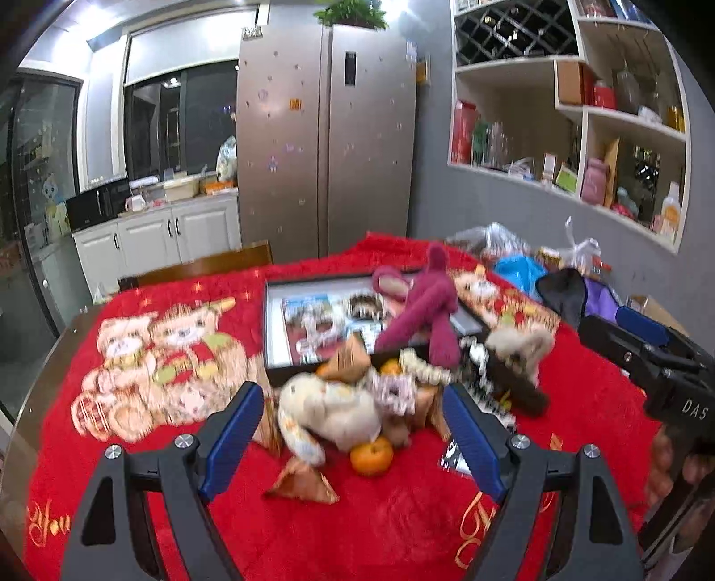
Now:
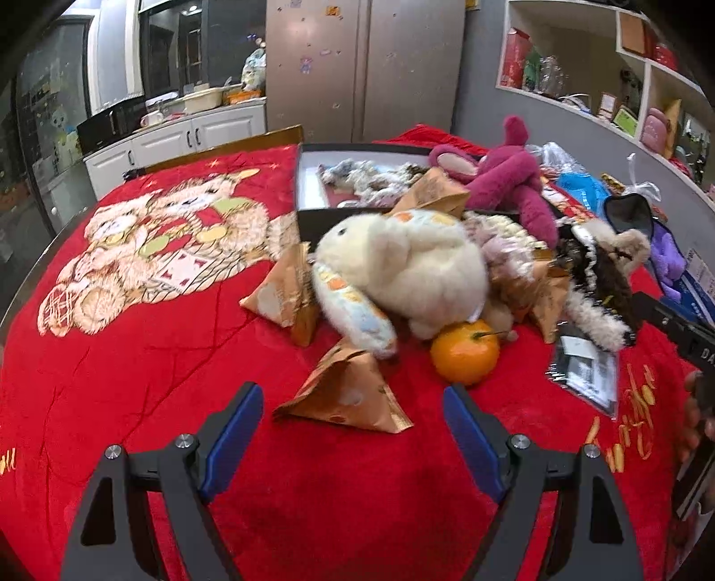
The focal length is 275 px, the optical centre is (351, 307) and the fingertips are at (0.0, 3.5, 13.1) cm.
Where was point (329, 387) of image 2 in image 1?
[289, 482]
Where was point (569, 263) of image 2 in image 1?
[469, 376]
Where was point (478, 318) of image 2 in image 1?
[377, 437]
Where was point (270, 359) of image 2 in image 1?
[257, 465]
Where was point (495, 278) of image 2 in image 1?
[386, 414]
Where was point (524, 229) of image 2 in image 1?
[426, 360]
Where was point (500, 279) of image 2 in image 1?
[390, 414]
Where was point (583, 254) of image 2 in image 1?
[476, 371]
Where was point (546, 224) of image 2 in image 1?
[444, 352]
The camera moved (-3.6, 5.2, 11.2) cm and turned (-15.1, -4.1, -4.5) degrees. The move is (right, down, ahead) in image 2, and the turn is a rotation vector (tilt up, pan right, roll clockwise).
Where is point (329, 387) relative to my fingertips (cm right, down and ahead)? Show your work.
Same point in image 1: (289, 482)
Lens distortion: too large to triangulate
Depth by eye ≈ 11.1 cm
Right of the camera = (x − centre x) × depth / focal length = (329 − 351) × 11.1 / 275 = -0.9 cm
Down from the camera = (y − centre y) × depth / focal length = (387 − 307) × 11.1 / 275 = 3.2 cm
From the fingertips = (right, down, depth) − fingertips = (-0.9, 3.2, 11.1) − (0.0, 3.5, 13.1) = (-0.9, -0.3, -2.0) cm
Is that point where the fingertips would close? yes
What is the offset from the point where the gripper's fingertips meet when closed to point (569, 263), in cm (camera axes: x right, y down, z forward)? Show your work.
Same point in image 1: (469, 376)
Lens distortion: too large to triangulate
Depth by eye ≈ 17.3 cm
Right of the camera ≈ 18.1 cm
Down from the camera ≈ -3.7 cm
From the fingertips = (right, down, depth) − fingertips = (18.1, -3.7, 17.3) − (0.0, 3.5, 13.1) = (18.1, -7.2, 4.2) cm
Is that point where the fingertips would close? no
